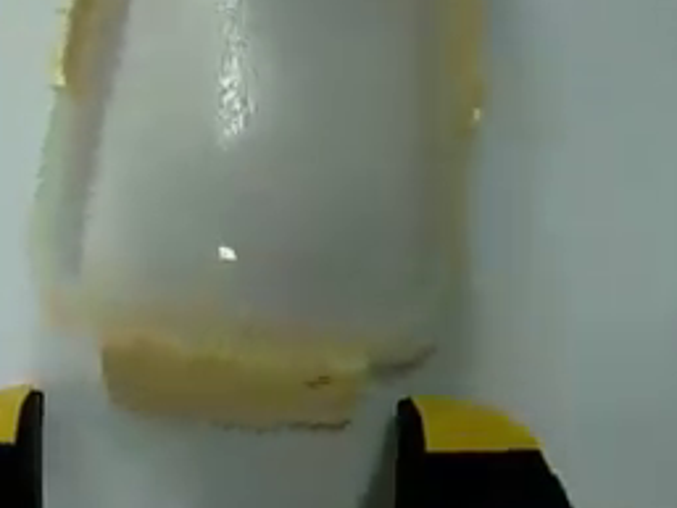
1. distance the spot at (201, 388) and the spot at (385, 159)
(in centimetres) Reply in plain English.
Around 7.7 centimeters.
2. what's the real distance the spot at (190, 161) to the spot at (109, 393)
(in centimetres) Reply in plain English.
Around 6.7 centimeters.
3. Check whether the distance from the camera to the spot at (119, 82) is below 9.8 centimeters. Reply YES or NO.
NO
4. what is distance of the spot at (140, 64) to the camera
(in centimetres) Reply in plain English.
The spot at (140, 64) sits about 14.4 centimeters away.
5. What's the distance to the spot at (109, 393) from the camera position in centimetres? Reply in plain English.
About 13.7 centimeters.
